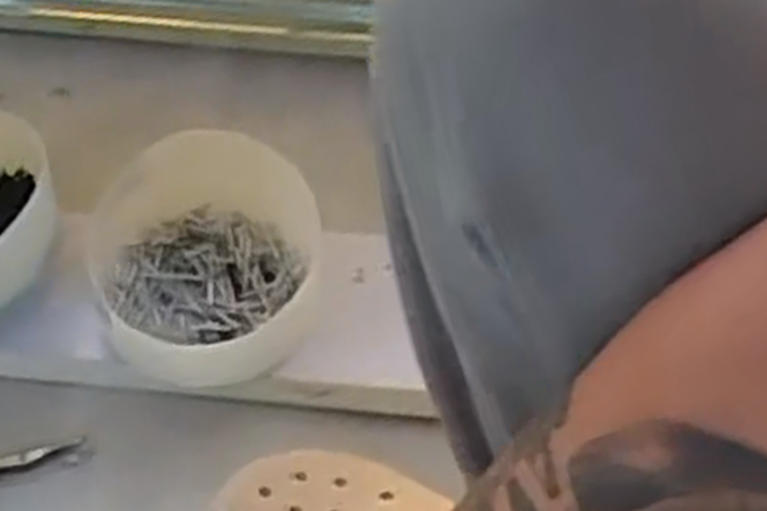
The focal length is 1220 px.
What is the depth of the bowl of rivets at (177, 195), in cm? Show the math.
Edges: (204, 129), (204, 387)
Real size ≈ 17.1 cm
Size in the image = 387 − 129 = 258 px
Distance = focal length × real size / size in the image = 1220 × 17.1 / 258 = 80.9 cm
